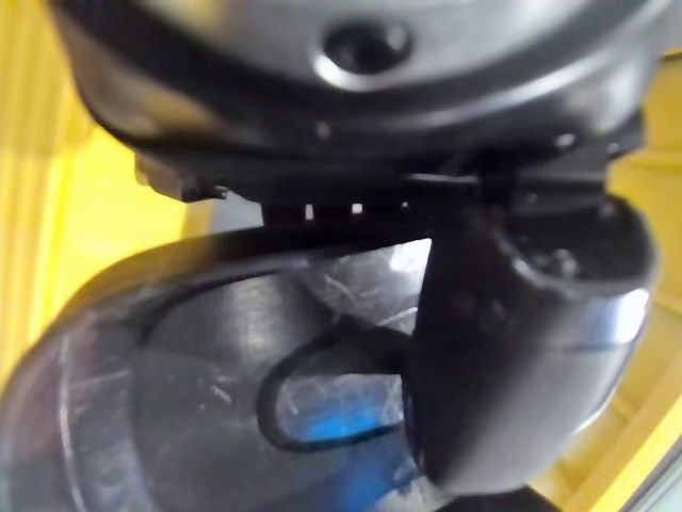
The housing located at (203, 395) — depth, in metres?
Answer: approximately 0.080 metres
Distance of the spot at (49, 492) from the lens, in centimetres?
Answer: approximately 6.8 centimetres
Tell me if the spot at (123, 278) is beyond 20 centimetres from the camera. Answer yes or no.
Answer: no
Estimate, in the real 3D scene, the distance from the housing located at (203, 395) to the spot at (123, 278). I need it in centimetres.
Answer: approximately 3.4 centimetres
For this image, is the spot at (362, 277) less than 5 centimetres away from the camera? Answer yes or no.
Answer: no
